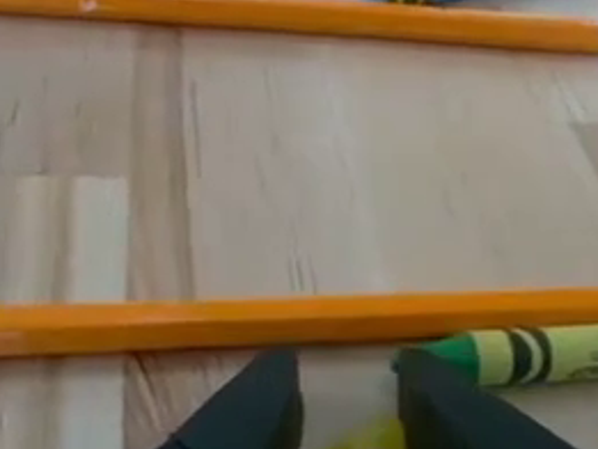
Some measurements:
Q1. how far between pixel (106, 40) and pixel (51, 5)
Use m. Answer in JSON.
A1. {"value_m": 0.013}

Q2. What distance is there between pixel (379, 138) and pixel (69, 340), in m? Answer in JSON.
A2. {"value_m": 0.071}

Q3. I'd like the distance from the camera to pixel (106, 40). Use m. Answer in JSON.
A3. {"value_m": 0.151}

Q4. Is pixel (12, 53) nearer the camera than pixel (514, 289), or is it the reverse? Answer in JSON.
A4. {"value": "pixel (514, 289)"}

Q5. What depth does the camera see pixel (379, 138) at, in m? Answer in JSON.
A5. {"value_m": 0.144}

